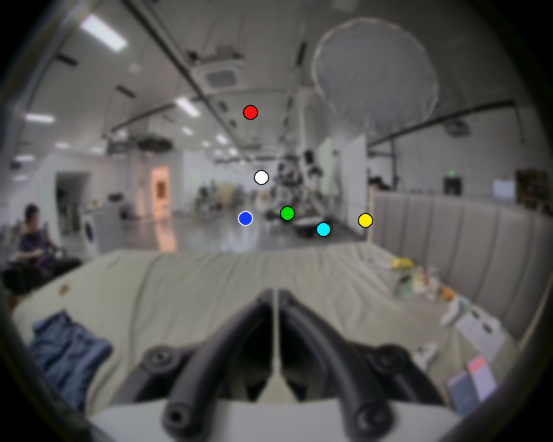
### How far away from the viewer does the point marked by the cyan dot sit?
Around 2.83 metres.

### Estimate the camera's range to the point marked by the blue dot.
It's about 5.24 metres away.

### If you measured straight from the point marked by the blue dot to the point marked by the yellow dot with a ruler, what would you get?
Around 3.70 metres, point to point.

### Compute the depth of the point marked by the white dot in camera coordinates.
I'd say 7.00 metres.

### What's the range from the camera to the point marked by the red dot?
That's 6.04 metres.

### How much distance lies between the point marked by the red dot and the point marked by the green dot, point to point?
About 5.14 metres, straight-line.

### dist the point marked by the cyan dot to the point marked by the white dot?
Just about 4.89 metres.

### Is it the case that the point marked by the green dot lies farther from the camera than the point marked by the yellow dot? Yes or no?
Yes.

